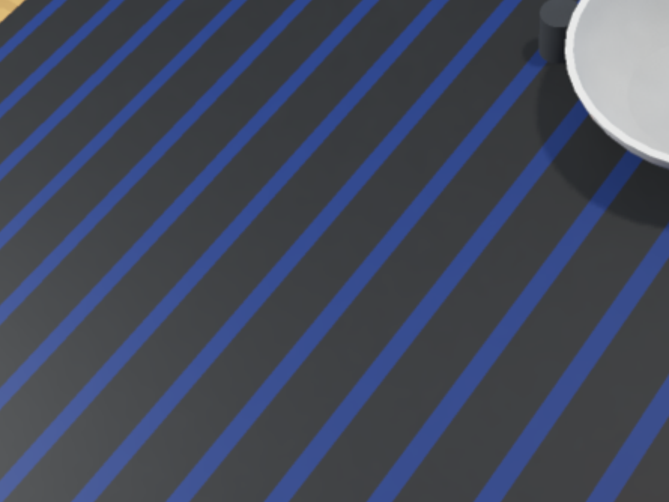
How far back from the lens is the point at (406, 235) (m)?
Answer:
0.352 m.
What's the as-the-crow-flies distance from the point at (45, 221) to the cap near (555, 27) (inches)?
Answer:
9.9 in.
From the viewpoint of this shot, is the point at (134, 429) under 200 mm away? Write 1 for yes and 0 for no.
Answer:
0
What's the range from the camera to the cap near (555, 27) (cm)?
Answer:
35.6 cm.
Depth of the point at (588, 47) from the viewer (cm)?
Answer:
34.8 cm.
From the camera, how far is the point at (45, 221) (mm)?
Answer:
393 mm.
